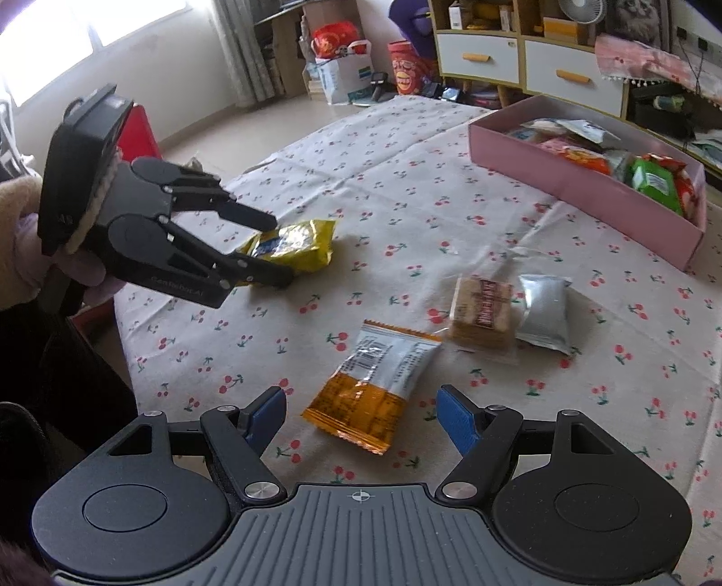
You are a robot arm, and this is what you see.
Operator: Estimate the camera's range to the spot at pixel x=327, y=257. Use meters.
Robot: 0.245 meters or so.
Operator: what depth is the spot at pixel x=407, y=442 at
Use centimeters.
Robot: Approximately 16.5 centimeters.
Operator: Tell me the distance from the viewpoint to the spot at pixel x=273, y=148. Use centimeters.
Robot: Maybe 146.7 centimeters.
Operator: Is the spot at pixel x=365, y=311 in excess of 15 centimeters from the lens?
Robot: yes
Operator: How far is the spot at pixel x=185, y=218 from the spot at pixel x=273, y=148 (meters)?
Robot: My estimate is 1.290 meters.
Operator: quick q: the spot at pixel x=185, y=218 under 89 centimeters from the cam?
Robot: yes
